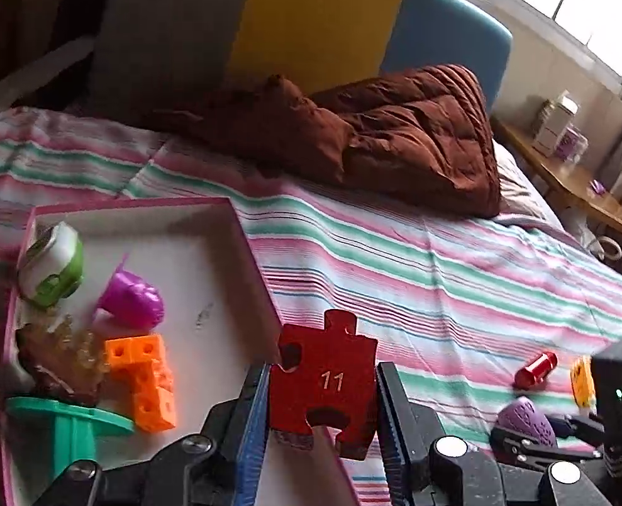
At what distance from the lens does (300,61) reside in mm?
877

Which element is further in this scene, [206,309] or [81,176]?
[81,176]

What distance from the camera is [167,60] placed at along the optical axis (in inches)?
33.17

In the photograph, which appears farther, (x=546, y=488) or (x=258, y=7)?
(x=258, y=7)

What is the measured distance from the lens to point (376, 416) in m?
0.101

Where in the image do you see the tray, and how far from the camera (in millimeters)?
(224,233), 343 millimeters

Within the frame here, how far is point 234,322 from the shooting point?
0.928 ft

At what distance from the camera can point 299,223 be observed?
0.388 m

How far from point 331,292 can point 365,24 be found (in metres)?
0.797

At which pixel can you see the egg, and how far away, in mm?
[529,422], 267 mm

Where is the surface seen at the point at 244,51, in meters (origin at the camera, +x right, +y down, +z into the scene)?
(-0.166, -0.496, 0.853)

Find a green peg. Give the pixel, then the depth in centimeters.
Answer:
(73,428), 15.4 centimeters

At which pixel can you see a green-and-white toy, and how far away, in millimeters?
[51,265], 212 millimeters

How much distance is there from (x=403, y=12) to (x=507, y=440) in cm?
96.8

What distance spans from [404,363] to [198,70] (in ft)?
2.829

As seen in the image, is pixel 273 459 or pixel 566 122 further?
pixel 566 122

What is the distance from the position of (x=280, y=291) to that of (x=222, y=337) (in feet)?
0.231

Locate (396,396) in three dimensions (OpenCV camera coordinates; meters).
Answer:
(0.023, 0.039, 0.097)

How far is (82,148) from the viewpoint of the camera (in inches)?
15.39

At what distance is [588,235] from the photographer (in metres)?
1.065

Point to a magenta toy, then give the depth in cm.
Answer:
(133, 299), 23.2 cm

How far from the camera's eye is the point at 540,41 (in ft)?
3.620
